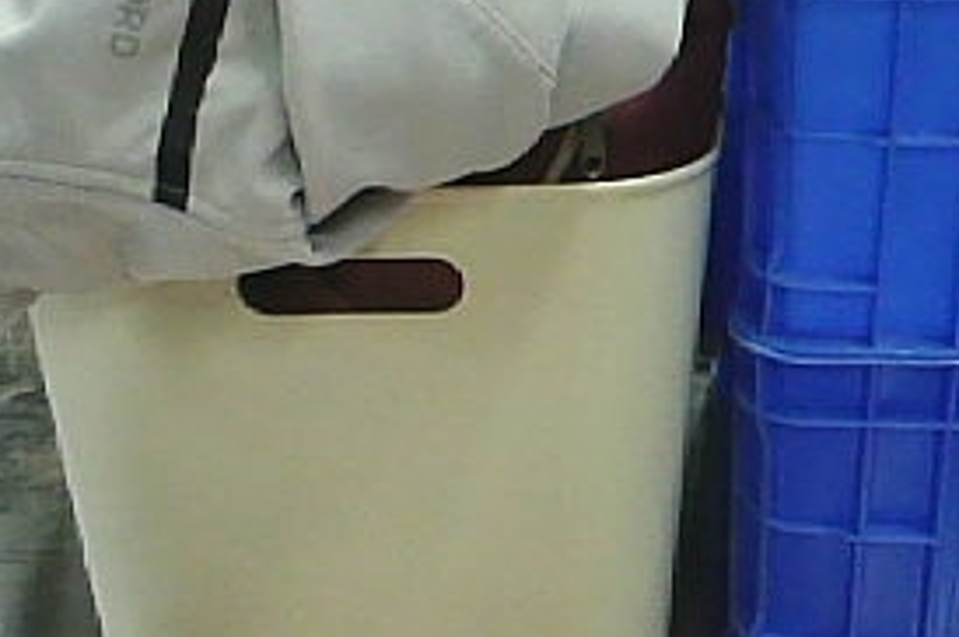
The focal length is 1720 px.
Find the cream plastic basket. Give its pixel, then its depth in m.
(435, 460), 0.626 m
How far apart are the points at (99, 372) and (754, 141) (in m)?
0.25
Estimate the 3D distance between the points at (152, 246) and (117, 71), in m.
0.05
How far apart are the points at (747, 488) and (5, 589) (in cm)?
35.2
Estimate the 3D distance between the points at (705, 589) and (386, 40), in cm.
37.3
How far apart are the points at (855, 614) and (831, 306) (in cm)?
13.1
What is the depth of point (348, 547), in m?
0.64
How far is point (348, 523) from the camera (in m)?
0.64
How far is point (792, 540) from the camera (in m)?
0.66
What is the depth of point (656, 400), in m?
0.63
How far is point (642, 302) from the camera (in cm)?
60.5
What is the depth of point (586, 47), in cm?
50.7
